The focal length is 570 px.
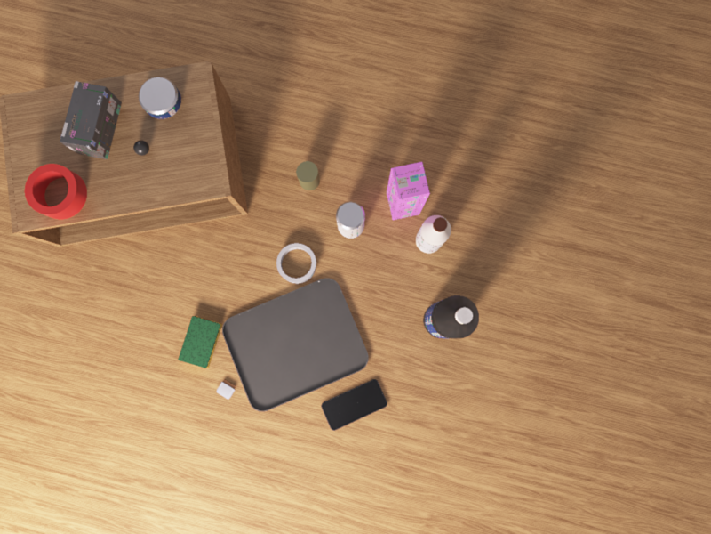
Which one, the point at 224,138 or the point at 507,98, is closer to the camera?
the point at 224,138

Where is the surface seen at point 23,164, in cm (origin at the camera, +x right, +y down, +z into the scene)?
(-72.5, -22.4, 124.9)

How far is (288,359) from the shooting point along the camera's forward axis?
4.533ft

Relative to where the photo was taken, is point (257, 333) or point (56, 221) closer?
point (56, 221)

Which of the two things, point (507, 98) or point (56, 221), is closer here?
point (56, 221)

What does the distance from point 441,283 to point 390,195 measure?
0.824ft

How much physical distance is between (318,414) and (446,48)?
978mm

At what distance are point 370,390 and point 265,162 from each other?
0.62 m

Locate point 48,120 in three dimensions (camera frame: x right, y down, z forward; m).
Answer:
(-0.677, -0.323, 1.261)

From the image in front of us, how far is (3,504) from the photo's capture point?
1347 millimetres

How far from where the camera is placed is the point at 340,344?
1.39m

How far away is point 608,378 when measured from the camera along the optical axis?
4.513 ft

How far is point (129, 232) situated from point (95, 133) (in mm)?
301

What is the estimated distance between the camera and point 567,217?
1423 millimetres

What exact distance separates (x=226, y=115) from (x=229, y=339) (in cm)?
53.6

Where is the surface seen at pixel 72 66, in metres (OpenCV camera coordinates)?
(-0.732, -0.518, 1.478)

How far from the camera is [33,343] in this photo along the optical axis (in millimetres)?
1392

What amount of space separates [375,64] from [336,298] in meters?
0.61

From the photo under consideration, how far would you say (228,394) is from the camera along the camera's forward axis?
1.36 meters

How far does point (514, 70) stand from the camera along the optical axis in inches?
57.89

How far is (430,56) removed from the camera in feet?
4.84
